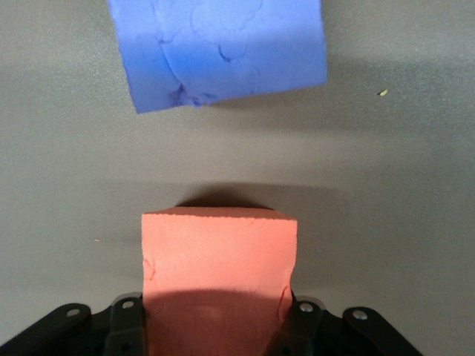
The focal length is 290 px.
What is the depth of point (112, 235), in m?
0.179
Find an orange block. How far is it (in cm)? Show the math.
Position in the image: (218, 263)
Edges: (144, 281), (289, 281)
Apparent size = 289 − 144 = 145 px
Actual size ≈ 5.9 cm
Distance from the camera = focal length × actual size ÷ apparent size = 290 × 5.9 ÷ 145 = 11.8 cm
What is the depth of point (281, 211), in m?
0.165
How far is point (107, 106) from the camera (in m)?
0.153
